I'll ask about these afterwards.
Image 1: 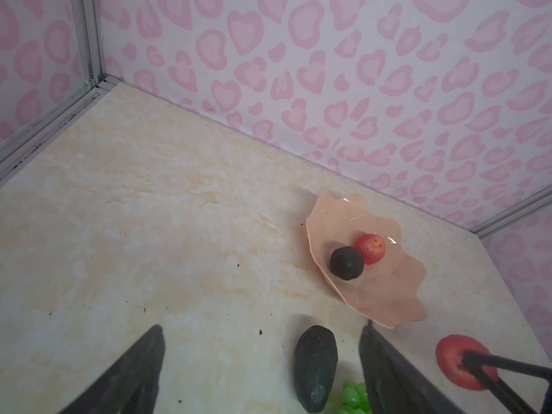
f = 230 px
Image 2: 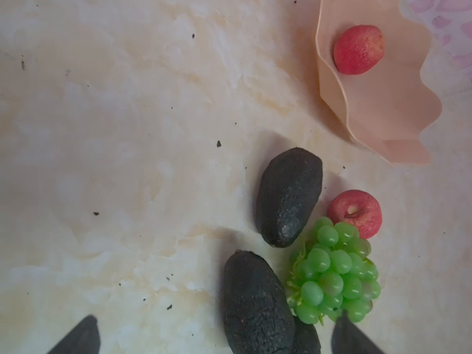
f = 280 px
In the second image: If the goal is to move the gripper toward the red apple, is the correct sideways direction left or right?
right

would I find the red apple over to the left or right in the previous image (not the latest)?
right

